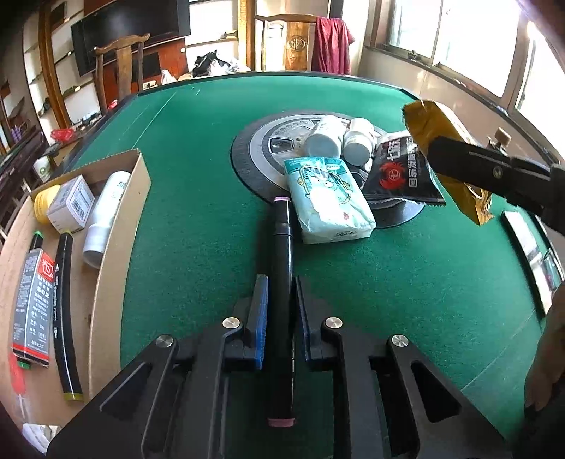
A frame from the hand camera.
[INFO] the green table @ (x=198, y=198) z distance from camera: 17.7 cm
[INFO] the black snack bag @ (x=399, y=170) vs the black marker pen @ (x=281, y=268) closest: The black marker pen
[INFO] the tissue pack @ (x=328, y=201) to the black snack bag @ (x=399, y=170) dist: 7.5 cm
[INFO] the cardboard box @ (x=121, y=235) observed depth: 12.1 cm
